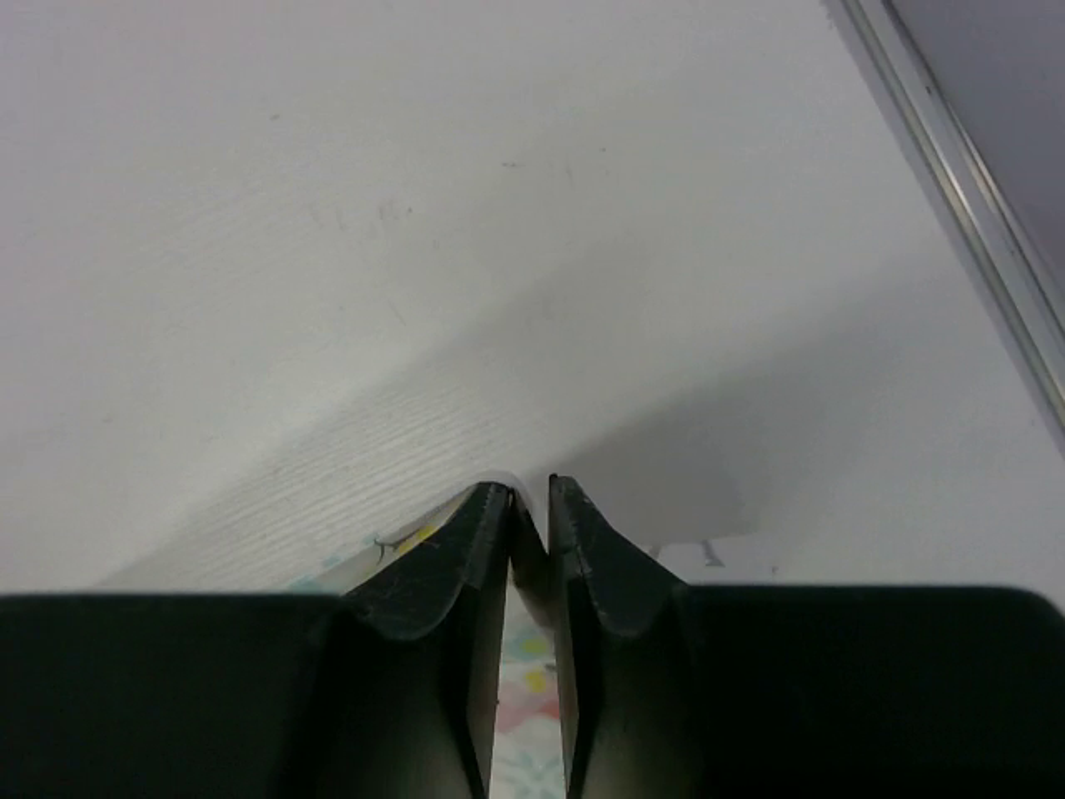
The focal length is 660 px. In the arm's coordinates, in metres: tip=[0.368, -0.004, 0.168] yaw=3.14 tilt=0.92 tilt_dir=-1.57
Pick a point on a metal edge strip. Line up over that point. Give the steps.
Metal edge strip: pixel (1019, 282)
Where the gripper would land: (534, 462)
Offset right in the image ~ 0.240 m
Offset up in the image ~ 0.085 m
Image right, in the arm's axes = (cos(yaw), sin(yaw)) = (cos(3.14), sin(3.14)) = (-1.000, 0.002)
Image up, in the arm's axes = (-sin(yaw), cos(yaw)) = (-0.002, -1.000)
Move = offset right * image right + offset up * image up = 0.240 * (-1.000, 0.002) + 0.085 * (-0.002, -1.000) = (-0.240, -0.085) m
Goal = tip + move = (0.368, -0.004) + (-0.240, -0.085) = (0.128, -0.089) m
Length of the move = sqrt((-0.240)**2 + (-0.085)**2) = 0.255 m
Lined up already (within 0.02 m)? 0.255 >= 0.02, so no
